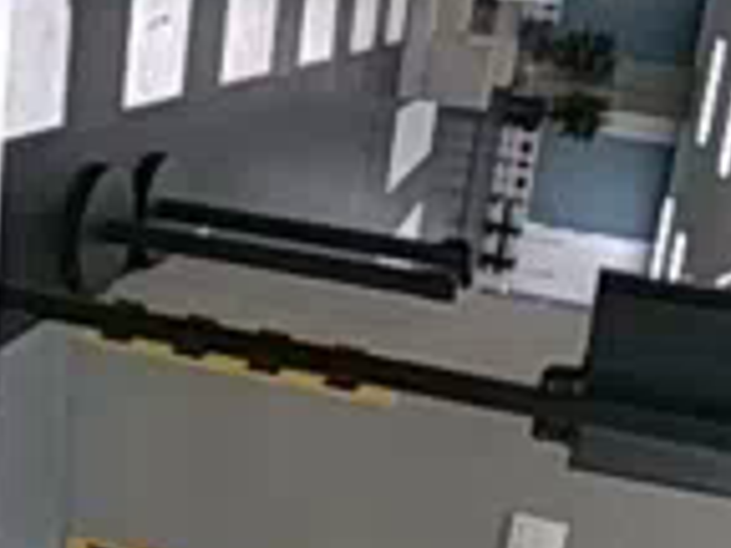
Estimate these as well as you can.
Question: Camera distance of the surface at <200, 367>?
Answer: 265.6 centimetres.

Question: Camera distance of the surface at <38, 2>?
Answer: 218.0 centimetres.

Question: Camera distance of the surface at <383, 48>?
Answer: 597.1 centimetres.

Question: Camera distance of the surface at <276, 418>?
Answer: 264.3 centimetres.

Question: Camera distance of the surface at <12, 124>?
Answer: 218.0 centimetres.

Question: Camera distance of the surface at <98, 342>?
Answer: 269.6 centimetres.

